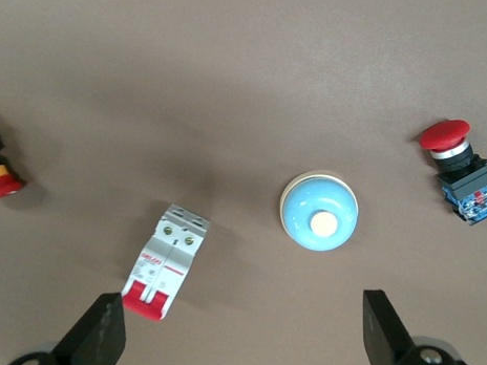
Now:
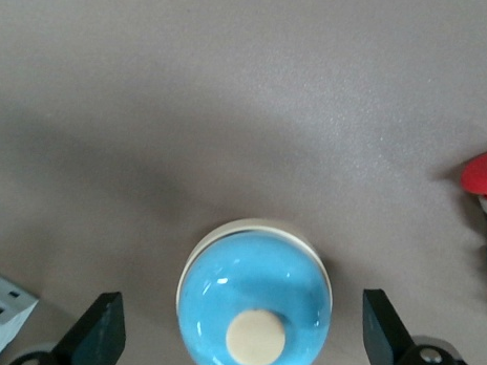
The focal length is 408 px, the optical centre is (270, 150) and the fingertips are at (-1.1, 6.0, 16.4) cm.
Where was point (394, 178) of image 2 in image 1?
[385, 143]
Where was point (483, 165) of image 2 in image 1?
[430, 134]
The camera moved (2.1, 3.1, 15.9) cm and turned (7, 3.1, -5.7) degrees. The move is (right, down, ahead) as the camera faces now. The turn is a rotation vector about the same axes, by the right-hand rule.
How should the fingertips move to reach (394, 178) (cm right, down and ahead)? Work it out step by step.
In image 1: (385, 143)
Lens distortion: small
With the camera's turn undone = (385, 143) rotated by (-7, -3.1, 5.7) degrees = (360, 203)
Shift in x = 360 - 394 = -34 px
Pixels from centre = 360 - 270 = 90 px
Depth = (focal length × move right - pixels from centre × move ahead) / shift = (408 × 2.1 - 90 × 15.9) / (-34) = (856.8 - 1431) / (-34) = -574.2 / (-34) = 16.9 cm
Right of the camera = (x - centre x) × depth / focal length = (394 - 270) × 16.9 / 408 = 5.1 cm
Down from the camera = (y - centre y) × depth / focal length = (178 - 150) × 16.9 / 408 = 1.2 cm
From the fingertips = (right, down, depth) - fingertips = (5.1, 1.2, 16.9) - (-1.1, 6.0, 16.4) = (6.2, -4.8, 0.5) cm
Between the fingers? no
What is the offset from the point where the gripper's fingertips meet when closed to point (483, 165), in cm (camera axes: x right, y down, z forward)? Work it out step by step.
In image 1: (430, 134)
Lens distortion: small
With the camera's turn undone = (430, 134) rotated by (-7, -3.1, 5.7) degrees = (404, 198)
Shift in x = 404 - 483 = -79 px
Pixels from centre = 404 - 270 = 134 px
Depth = (focal length × move right - pixels from centre × move ahead) / shift = (408 × 2.1 - 134 × 15.9) / (-79) = (856.8 - 2130.6) / (-79) = -1273.8 / (-79) = 16.1 cm
Right of the camera = (x - centre x) × depth / focal length = (483 - 270) × 16.1 / 408 = 8.4 cm
Down from the camera = (y - centre y) × depth / focal length = (165 - 150) × 16.1 / 408 = 0.6 cm
From the fingertips = (right, down, depth) - fingertips = (8.4, 0.6, 16.1) - (-1.1, 6.0, 16.4) = (9.5, -5.4, -0.3) cm
Between the fingers? no
